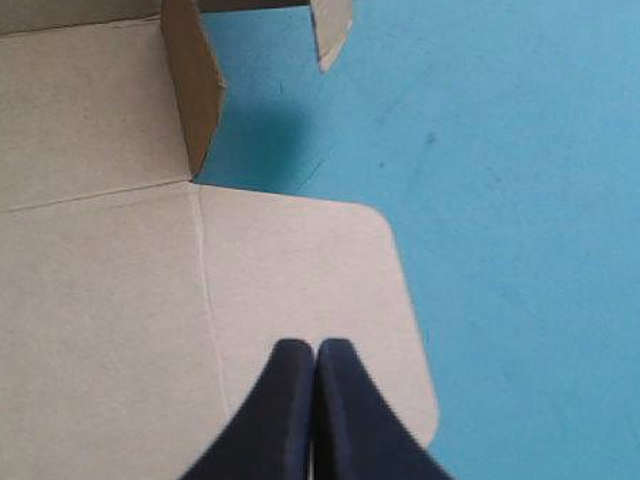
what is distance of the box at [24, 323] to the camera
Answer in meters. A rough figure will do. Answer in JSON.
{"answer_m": 0.33}
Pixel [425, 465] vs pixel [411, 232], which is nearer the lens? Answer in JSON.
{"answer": "pixel [425, 465]"}
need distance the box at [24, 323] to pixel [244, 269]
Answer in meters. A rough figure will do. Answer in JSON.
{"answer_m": 0.11}
